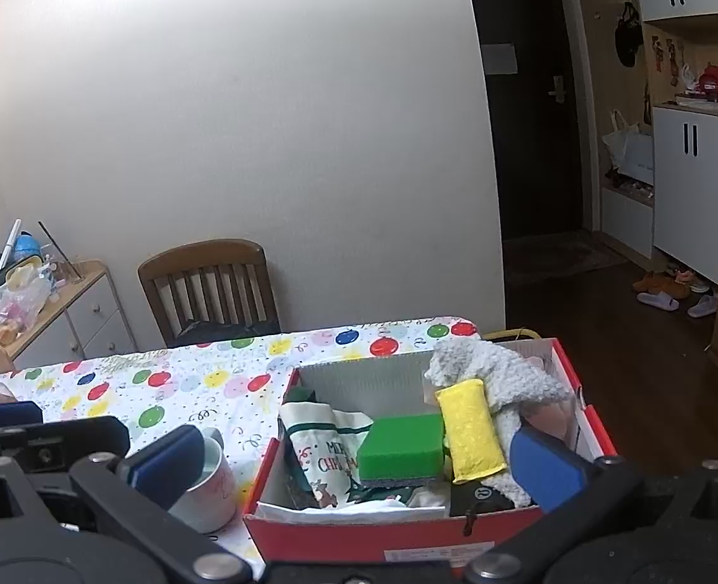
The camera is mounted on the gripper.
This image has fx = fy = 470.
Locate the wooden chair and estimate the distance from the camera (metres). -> (212,288), 1.5m
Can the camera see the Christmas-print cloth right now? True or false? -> True
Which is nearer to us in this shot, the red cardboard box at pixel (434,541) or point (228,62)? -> red cardboard box at pixel (434,541)
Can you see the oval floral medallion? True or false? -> False
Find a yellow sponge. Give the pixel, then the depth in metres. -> (472,427), 0.4m
